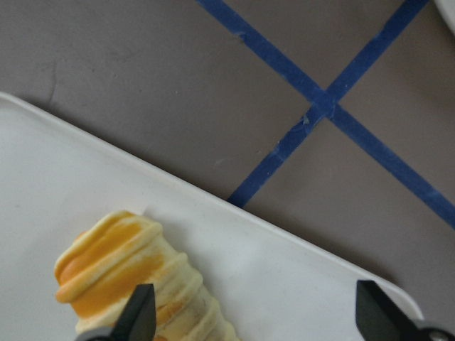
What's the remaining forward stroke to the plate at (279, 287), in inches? 1.3 in.
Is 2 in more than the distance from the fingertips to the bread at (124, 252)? No.
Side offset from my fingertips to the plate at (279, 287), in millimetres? Right 17 mm.
